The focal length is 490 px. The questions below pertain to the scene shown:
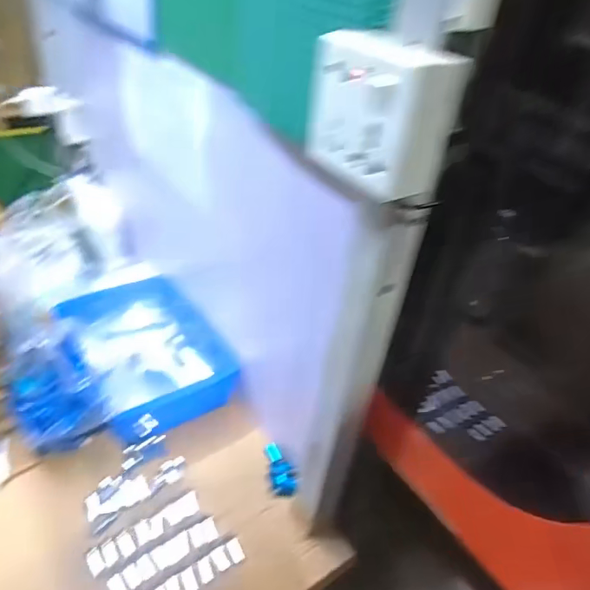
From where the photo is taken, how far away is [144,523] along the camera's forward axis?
2.175ft

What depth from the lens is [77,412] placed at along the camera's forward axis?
27.62 inches

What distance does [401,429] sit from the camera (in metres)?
0.571

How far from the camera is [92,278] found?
3.509 feet

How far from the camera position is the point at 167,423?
2.564ft

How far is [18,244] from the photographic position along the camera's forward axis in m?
1.045

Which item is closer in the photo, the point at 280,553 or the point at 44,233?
the point at 280,553

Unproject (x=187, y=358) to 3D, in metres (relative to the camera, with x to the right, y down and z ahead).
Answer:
(-0.200, 0.119, 0.919)

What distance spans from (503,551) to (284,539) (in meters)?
0.291

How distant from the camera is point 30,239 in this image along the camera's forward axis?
3.487 ft

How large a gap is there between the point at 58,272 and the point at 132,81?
1.569 feet

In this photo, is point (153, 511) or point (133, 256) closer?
point (153, 511)

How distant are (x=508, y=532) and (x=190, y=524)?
0.401 m

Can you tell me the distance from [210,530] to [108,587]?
0.445 feet

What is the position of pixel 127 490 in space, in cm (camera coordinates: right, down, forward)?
(-23.9, 27.9, 70.1)

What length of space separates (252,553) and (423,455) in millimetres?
275

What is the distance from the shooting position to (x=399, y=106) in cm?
29.4

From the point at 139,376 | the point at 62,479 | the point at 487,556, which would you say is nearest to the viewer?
the point at 487,556

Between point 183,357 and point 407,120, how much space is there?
0.718 metres

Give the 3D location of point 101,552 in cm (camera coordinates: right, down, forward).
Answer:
(-24.7, 32.8, 62.9)

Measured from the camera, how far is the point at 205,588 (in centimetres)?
60.9

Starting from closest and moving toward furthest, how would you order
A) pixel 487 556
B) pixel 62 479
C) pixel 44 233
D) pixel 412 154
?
pixel 412 154 → pixel 487 556 → pixel 62 479 → pixel 44 233

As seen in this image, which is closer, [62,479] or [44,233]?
[62,479]
